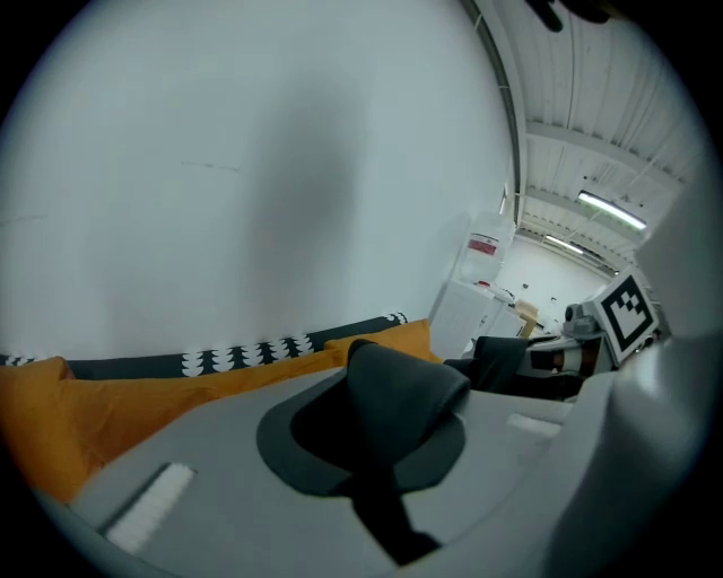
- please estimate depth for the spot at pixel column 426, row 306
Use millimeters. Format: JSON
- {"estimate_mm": 1029}
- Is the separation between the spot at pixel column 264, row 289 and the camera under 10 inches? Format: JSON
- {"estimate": false}
